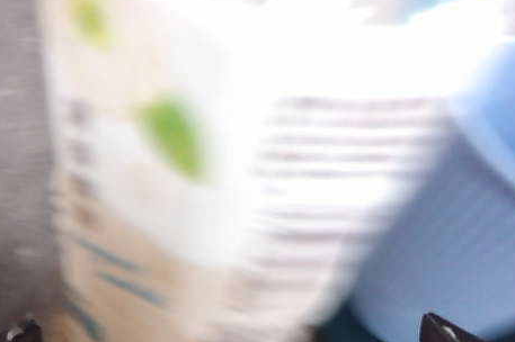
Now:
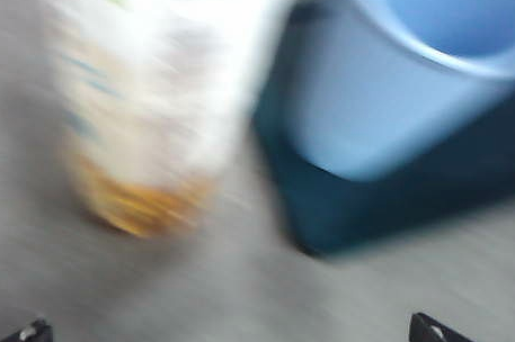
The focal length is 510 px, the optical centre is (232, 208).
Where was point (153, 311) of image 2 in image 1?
out of view
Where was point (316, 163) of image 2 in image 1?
[377, 336]
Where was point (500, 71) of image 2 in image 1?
out of view
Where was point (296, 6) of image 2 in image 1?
hidden
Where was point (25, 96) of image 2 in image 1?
[4, 257]
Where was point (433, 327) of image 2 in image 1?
on the gripper
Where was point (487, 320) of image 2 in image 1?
out of view
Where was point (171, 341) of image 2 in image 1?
out of view
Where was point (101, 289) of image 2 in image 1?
out of view
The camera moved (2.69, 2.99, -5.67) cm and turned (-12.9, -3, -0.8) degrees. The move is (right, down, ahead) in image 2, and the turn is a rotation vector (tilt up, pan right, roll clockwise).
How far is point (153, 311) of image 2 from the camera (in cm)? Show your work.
Match in image 1: out of view, so can't triangulate
Estimated depth ≈ 23.5 cm
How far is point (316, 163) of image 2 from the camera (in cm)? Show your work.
Match in image 1: (377, 336)
Lens distortion: small
With the camera's turn undone = (377, 336) rotated by (12.9, 3, 0.8) degrees = (400, 222)
Parallax in x = 400 - 316 = 84 px
Pixels from centre = 400 - 232 = 168 px
Depth = (focal length × move right - pixels from centre × move ahead) / parallax = (510 × 2.69 - 168 × (-5.67)) / 84 = (1371.9 - (-952.56)) / 84 = 2324.46 / 84 = 27.7 cm
